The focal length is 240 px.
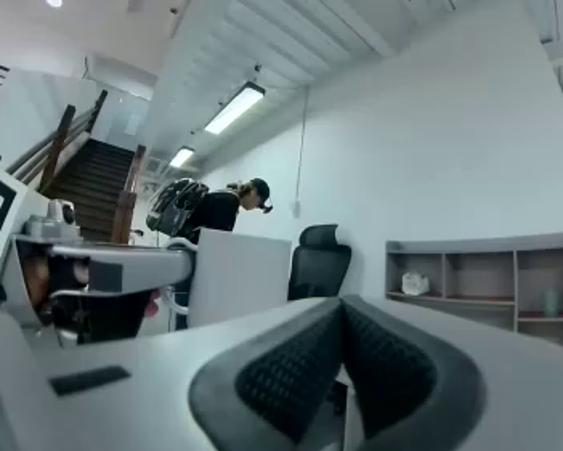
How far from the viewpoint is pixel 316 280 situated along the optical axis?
1578mm

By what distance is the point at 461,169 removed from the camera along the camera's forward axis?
982 mm

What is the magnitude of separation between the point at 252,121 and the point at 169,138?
1941 millimetres

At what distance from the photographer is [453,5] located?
949mm

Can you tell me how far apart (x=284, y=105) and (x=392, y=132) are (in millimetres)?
1658

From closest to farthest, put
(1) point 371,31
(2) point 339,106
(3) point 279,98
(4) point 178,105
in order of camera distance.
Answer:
(1) point 371,31
(2) point 339,106
(3) point 279,98
(4) point 178,105

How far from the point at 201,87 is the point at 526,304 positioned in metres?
3.35

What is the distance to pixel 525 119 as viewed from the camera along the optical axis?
2.271ft

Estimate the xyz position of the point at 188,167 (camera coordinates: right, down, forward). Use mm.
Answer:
(-2129, -1234, 5381)

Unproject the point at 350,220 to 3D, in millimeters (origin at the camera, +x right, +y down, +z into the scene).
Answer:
(459, -24, 1591)

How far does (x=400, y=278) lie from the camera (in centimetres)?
120.8

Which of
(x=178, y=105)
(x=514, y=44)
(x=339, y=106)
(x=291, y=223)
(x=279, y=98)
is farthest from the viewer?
(x=178, y=105)

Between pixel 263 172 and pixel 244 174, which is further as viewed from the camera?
pixel 244 174

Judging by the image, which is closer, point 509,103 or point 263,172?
point 509,103

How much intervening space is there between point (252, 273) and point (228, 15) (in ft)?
7.19

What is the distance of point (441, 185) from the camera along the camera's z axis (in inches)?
42.13

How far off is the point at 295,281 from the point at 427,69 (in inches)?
66.84

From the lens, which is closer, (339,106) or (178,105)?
(339,106)

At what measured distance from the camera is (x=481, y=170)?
2.920ft

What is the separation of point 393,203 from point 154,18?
254.4 cm

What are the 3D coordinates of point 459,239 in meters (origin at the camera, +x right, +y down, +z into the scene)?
(0.843, 0.103, 0.979)

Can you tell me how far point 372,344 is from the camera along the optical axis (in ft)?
0.28

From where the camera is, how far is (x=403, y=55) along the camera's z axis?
130.7cm
